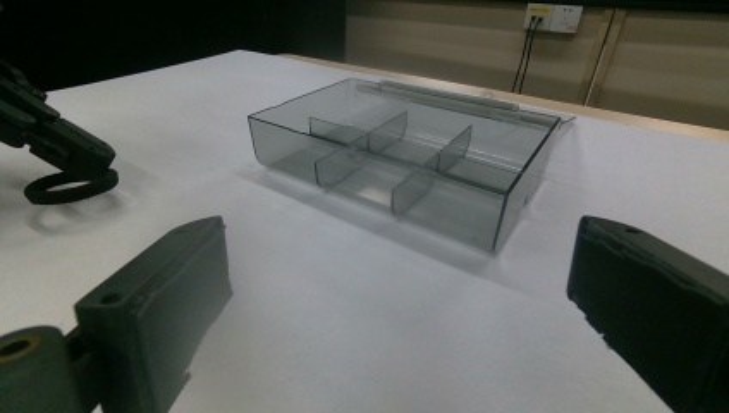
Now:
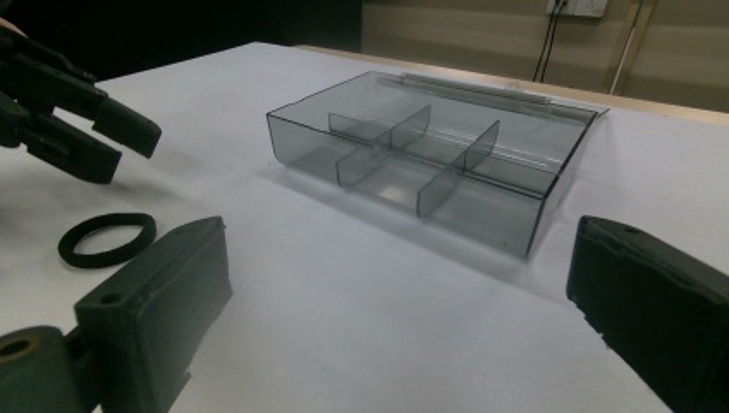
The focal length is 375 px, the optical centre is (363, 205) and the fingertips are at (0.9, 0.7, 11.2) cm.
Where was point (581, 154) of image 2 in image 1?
[547, 157]
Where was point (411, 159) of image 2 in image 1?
[388, 161]
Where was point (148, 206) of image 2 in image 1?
[129, 205]
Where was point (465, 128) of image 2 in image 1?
[441, 133]
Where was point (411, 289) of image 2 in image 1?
[386, 282]
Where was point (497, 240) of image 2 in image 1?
[467, 235]
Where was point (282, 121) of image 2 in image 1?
[262, 123]
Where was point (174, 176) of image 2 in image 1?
[156, 176]
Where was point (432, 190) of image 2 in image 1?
[406, 189]
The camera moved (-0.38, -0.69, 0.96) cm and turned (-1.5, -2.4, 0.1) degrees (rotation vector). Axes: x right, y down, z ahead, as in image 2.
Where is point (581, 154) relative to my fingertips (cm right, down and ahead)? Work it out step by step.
In image 1: (547, 157)
Lens distortion: small, but the shift is too small to rely on once the turn is undone
Depth by eye ≈ 23.8 cm
Right of the camera ≈ 14.0 cm
Down from the camera ≈ -3.3 cm
Offset = (right, down, depth) - fingertips = (14.0, -3.3, 23.8) - (0.9, 0.7, 11.2) = (13.1, -4.0, 12.6) cm
Between the fingers? no
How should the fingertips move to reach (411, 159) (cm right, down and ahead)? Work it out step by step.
In image 1: (388, 161)
Lens distortion: small
With the camera's turn undone = (388, 161) rotated by (1.5, 2.4, -0.1) degrees = (404, 151)
Shift in y = 151 - 159 = -8 px, too small to triangulate
Depth by eye ≈ 19.0 cm
Right of the camera = (x - centre x) × depth / focal length = (411 - 363) × 19.0 / 375 = 2.4 cm
Down from the camera = (y - centre y) × depth / focal length = (159 - 205) × 19.0 / 375 = -2.3 cm
Offset = (right, down, depth) - fingertips = (2.4, -2.3, 19.0) - (0.9, 0.7, 11.2) = (1.5, -3.0, 7.8) cm
Between the fingers? no
